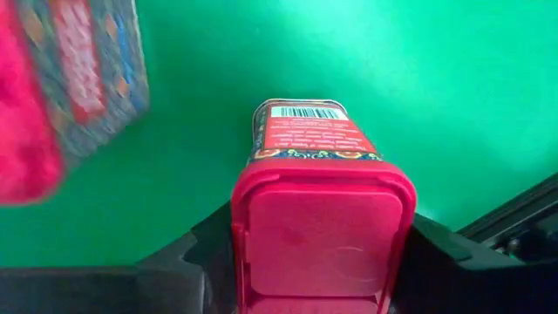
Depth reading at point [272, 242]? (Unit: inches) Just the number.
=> 2.8
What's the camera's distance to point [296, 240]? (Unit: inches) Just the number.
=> 2.8
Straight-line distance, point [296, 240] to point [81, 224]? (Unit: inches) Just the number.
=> 6.2
